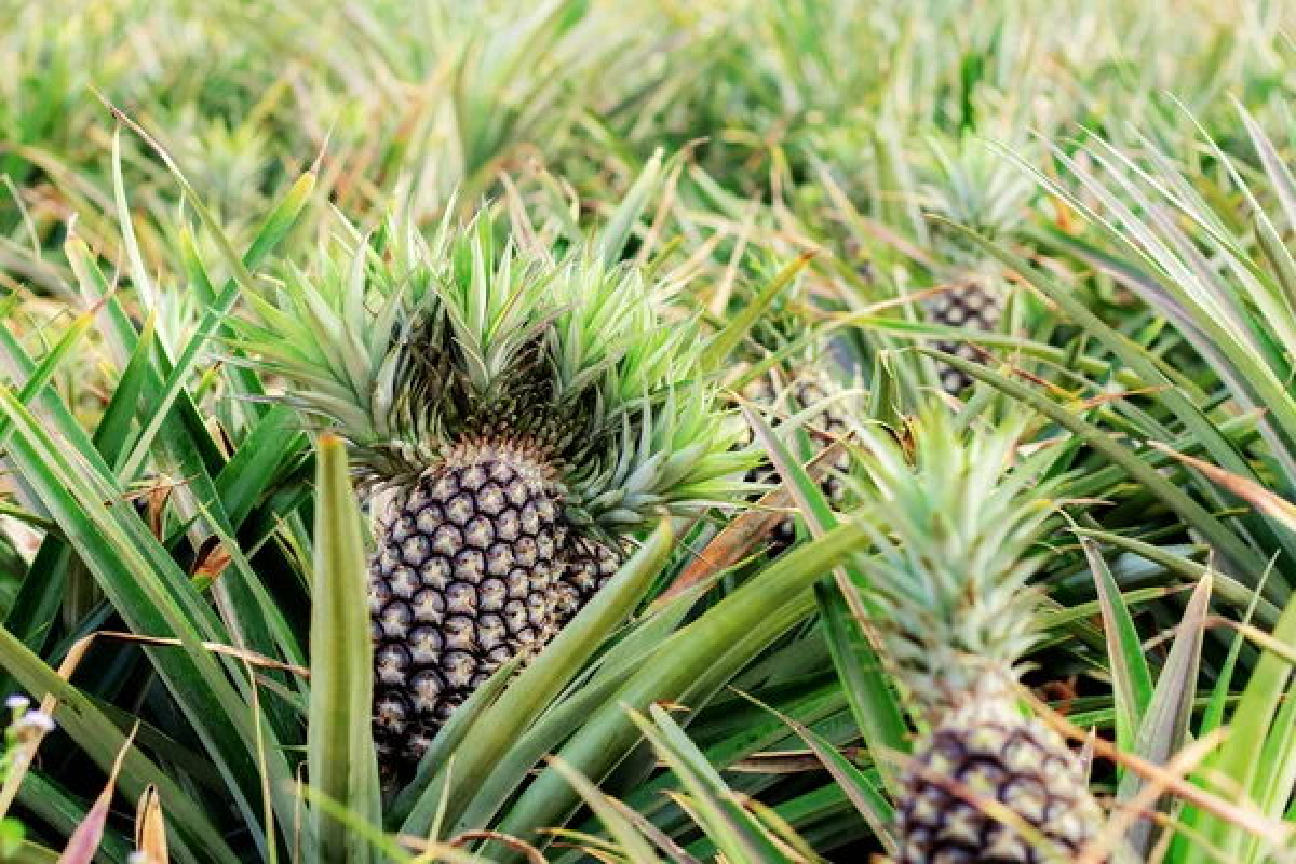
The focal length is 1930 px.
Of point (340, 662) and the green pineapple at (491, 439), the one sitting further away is the green pineapple at (491, 439).
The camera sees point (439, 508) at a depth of 105.9 cm.
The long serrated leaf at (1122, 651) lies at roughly 101.2 cm from the camera.
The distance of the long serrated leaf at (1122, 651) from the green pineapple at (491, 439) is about 36.4 cm.
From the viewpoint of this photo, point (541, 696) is 95.7 cm away.
